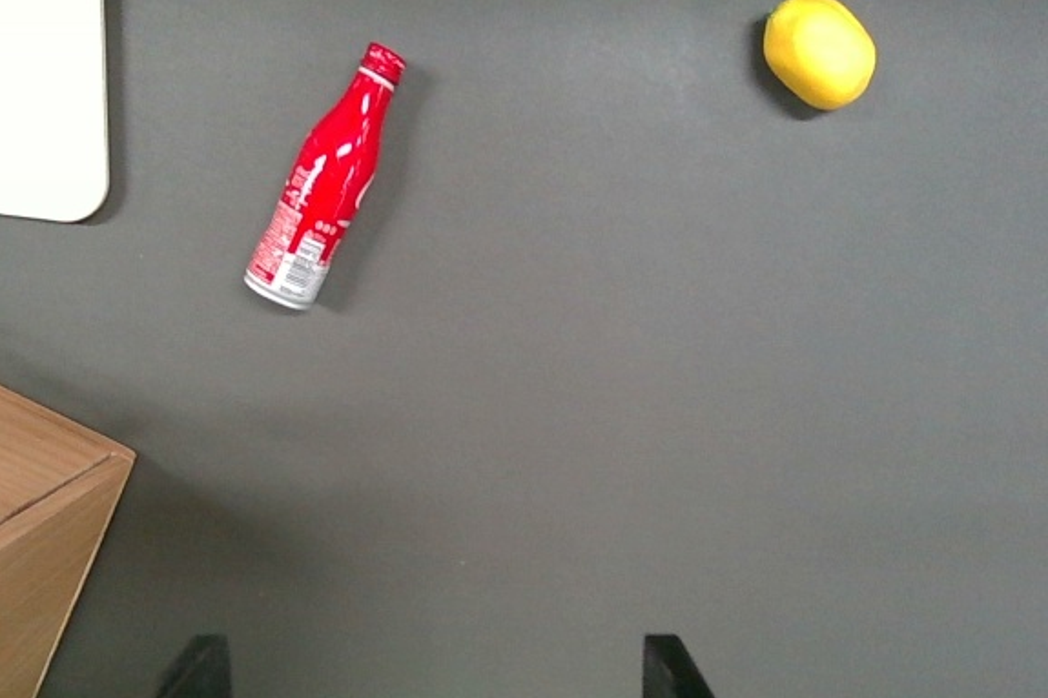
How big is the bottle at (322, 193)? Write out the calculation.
Actual size ~ 18.4 cm
Edge pixels: (272, 300), (389, 51)
Apparent size = sqrt((389 - 272)**2 + (300 - 51)**2) = 275 px
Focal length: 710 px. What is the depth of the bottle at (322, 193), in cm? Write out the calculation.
Depth = focal length * actual size / apparent size = 710 * 18.4 / 275 = 47.5 cm
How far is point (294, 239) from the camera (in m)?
0.481
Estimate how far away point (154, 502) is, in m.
0.588
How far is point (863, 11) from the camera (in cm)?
48.3
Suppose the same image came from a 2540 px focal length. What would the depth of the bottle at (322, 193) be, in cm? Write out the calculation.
Depth = focal length * actual size / apparent size = 2540 * 18.4 / 275 = 169.9 cm
